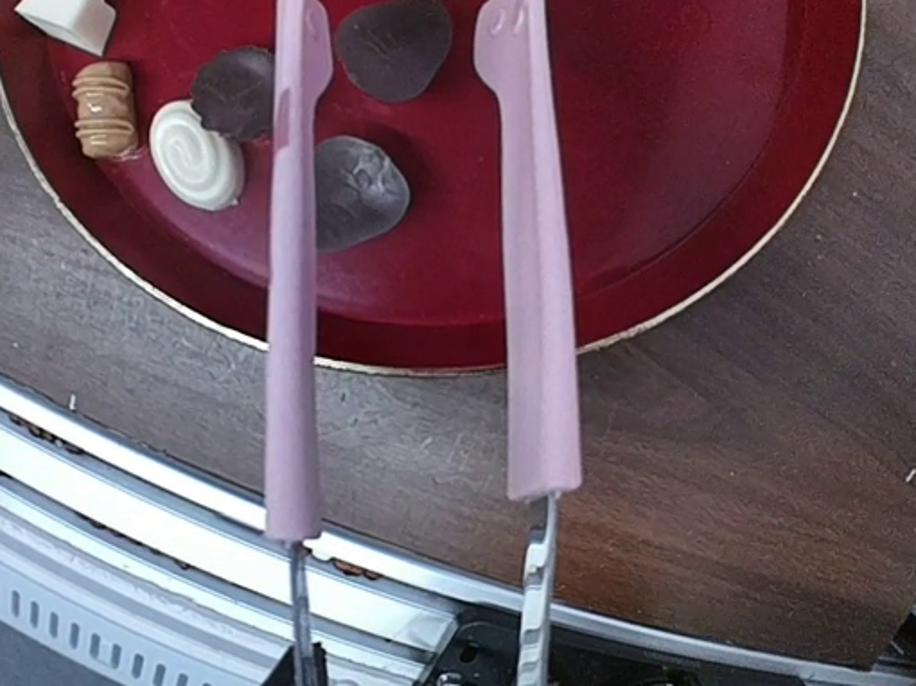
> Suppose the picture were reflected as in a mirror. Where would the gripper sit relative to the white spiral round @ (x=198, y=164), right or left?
Left.
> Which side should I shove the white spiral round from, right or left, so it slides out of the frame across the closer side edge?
Right.
